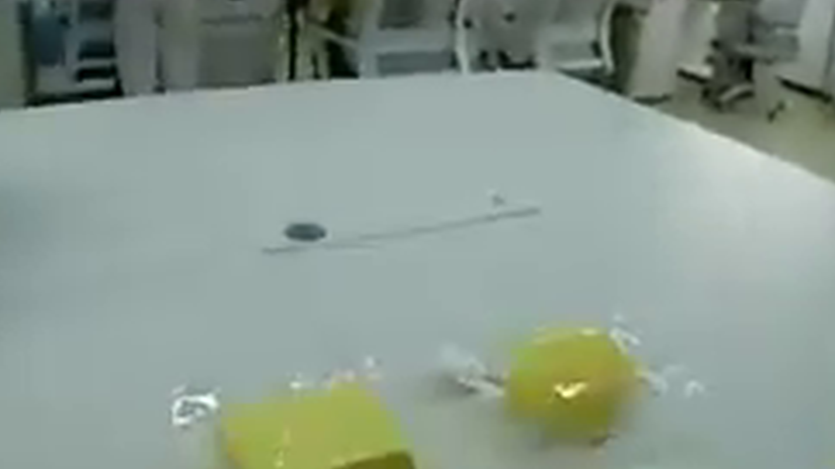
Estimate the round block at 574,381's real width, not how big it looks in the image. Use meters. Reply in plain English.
The round block at 574,381 is roughly 0.081 m across.
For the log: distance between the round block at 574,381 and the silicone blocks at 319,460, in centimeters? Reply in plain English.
In the real scene, the round block at 574,381 and the silicone blocks at 319,460 are separated by 16.8 cm, point to point.
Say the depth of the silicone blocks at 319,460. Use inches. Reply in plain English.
The camera sees the silicone blocks at 319,460 at a depth of 13.3 in.
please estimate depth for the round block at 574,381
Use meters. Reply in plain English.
The round block at 574,381 has a depth from the camera of 0.430 m.
